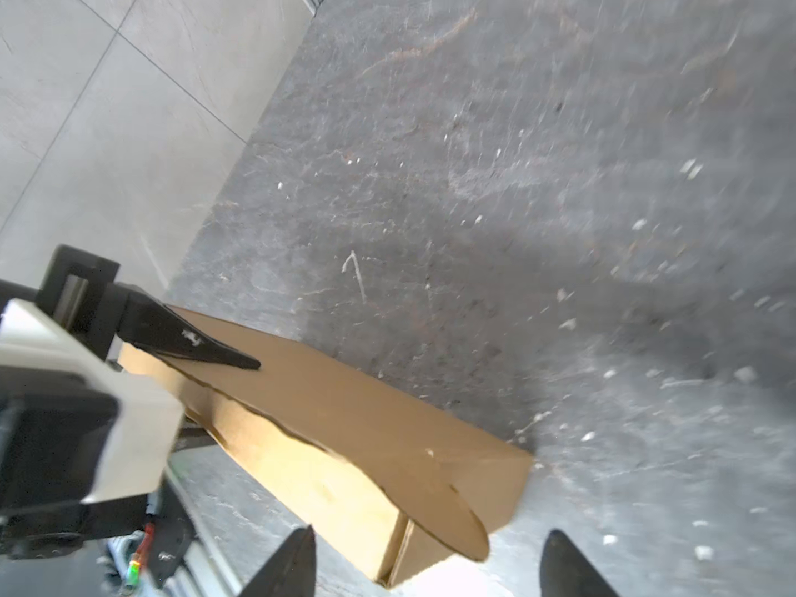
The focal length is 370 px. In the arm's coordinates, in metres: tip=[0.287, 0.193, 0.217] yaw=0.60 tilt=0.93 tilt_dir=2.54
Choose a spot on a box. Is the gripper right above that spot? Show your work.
Box: at (405, 486)
Where the gripper would land: (463, 533)
Offset right in the picture ≈ -0.018 m
Offset up in the picture ≈ 0.013 m
Picture right, in the arm's axes = (cos(yaw), sin(yaw)) = (cos(0.60), sin(0.60)) = (0.825, 0.565)
Picture up, in the arm's axes = (-sin(yaw), cos(yaw)) = (-0.565, 0.825)
Move = offset right × picture right + offset up × picture up = -0.018 × (0.825, 0.565) + 0.013 × (-0.565, 0.825) = (-0.022, 0.001) m
Goal = tip + move = (0.287, 0.193) + (-0.022, 0.001) = (0.265, 0.194) m
Length of the move = √((-0.022)² + 0.001²) = 0.022 m
Lined up (within 0.02 m)? 0.022 ≥ 0.02, so no
